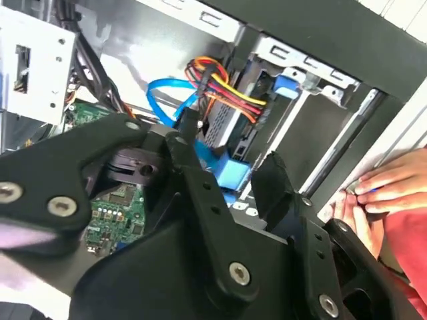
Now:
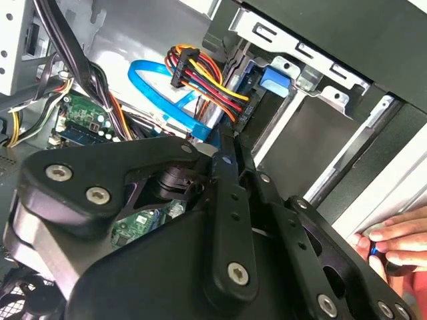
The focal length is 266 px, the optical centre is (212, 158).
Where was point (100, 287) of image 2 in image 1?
on the gripper
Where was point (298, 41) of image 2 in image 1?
[306, 57]
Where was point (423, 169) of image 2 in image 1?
[392, 129]
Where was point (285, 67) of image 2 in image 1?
[294, 74]
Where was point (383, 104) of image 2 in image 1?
[370, 96]
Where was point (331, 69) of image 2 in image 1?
[331, 74]
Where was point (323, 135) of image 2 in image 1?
[317, 118]
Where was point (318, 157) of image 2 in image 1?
[316, 138]
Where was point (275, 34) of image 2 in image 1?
[288, 53]
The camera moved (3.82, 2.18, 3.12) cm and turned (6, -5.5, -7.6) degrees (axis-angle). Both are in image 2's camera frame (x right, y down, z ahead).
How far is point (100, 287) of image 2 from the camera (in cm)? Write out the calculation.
In image 1: it moves with the camera, so can't triangulate
Estimated depth: about 5.3 cm
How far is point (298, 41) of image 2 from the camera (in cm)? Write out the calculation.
In image 1: (306, 57)
Lens distortion: small
Without the rotation = (306, 57) rotated by (-6, 5.5, 7.6) degrees = (343, 99)
Disparity in y = 99 - 41 = 58 px
Pixels from centre = 99 - 158 = -59 px
Depth = (focal length * move down - pixels from centre * move ahead) / disparity = (266 * 2.18 - (-59) * 3.12) / 58 = (579.88 - (-184.08)) / 58 = 763.96 / 58 = 13.2 cm
